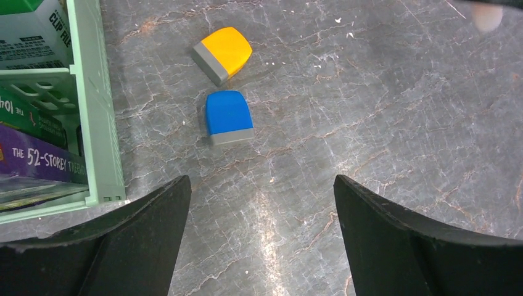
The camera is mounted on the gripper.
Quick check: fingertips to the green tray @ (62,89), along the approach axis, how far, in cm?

6.6 cm

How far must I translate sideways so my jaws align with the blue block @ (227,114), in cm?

left 3.3 cm

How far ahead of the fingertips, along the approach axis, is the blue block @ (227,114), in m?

0.107 m

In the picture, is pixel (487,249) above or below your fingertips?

below

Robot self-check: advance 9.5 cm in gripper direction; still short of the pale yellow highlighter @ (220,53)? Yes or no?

yes

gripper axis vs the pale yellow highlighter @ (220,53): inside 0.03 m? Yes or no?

no

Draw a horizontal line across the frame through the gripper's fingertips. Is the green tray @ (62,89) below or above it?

above

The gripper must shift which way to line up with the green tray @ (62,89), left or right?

left

